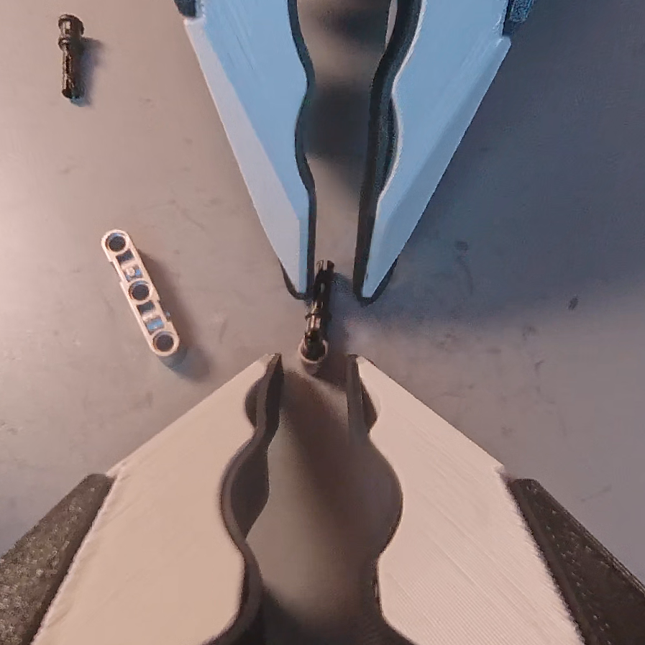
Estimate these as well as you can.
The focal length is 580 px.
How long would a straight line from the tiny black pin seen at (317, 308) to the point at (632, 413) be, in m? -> 0.088
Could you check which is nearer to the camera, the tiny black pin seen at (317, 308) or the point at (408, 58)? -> point at (408, 58)
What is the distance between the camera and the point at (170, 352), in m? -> 0.151
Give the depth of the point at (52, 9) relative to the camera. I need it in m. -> 0.206
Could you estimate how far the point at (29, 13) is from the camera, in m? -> 0.205
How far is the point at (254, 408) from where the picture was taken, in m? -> 0.114
